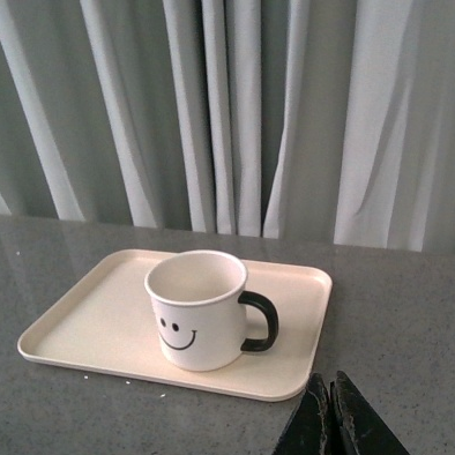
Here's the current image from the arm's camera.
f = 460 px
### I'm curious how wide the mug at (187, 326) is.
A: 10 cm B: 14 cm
A: 10 cm

